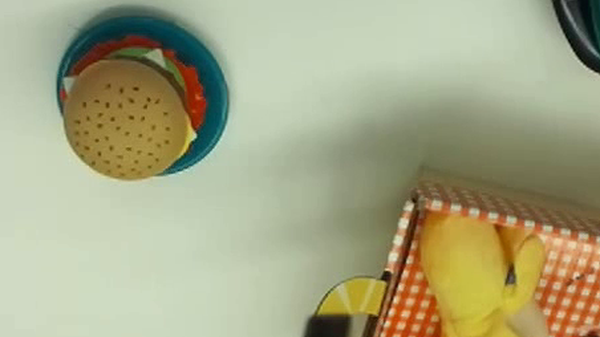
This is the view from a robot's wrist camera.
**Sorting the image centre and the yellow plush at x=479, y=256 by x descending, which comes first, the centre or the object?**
the object

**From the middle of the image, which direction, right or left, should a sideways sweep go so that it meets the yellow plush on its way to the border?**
right

